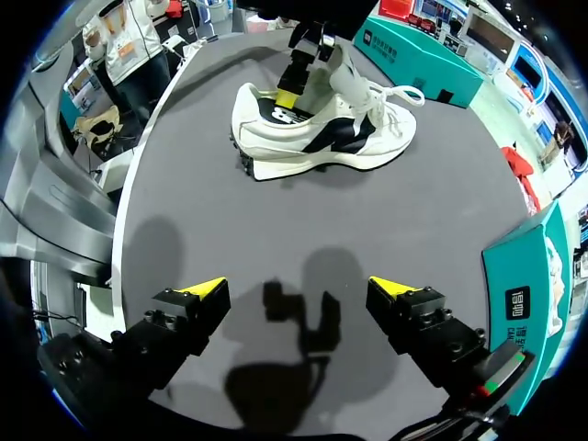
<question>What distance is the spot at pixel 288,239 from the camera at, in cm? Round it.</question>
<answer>About 24 cm.</answer>
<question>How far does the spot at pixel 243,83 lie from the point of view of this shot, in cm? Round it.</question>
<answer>About 38 cm.</answer>
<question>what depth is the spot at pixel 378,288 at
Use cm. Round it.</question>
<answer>About 9 cm.</answer>
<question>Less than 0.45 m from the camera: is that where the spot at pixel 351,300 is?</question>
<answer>Yes.</answer>
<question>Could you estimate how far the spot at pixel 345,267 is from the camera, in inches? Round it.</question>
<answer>About 9 in.</answer>
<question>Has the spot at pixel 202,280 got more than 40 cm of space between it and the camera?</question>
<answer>No.</answer>
